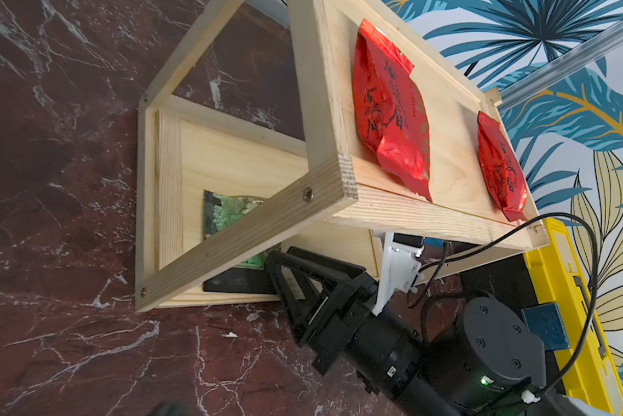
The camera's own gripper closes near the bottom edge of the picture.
the red tea bag at pixel (387,101) distance along gripper axis: 146 millimetres
Gripper-view vertical move to the red tea bag at pixel (387,101): up
the red tea bag at pixel (387,101) lateral offset from the fingertips: right: 14 millimetres
